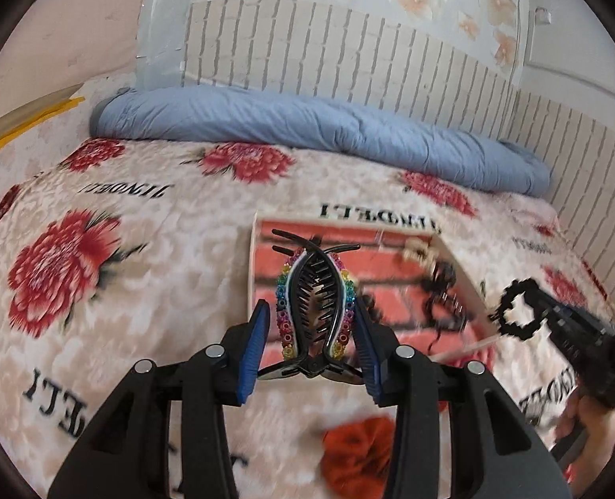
please estimate depth for the point at (340, 173)
Give it in millimetres. A rough figure will do. Digits only.
Answer:
618
please estimate depth for the point at (309, 34)
Give it in millimetres. A rough figure will do. Digits only.
Answer:
774
please estimate depth for the point at (310, 73)
Give it in millimetres. A rough figure will do. Digits only.
Answer:
907
please estimate depth for the point at (122, 174)
Give it in millimetres. A rough figure will do. Digits only.
Answer:
464
please estimate depth for the point at (414, 115)
Give it in millimetres. A rough figure will do. Digits only.
Answer:
1026
please estimate depth for the point at (194, 335)
Give it in millimetres. A rough figure will do. Digits only.
Answer:
227
Could you estimate how far the point at (327, 415) is from the camera, in millimetres? A rough figure will do. Digits only.
Answer:
191
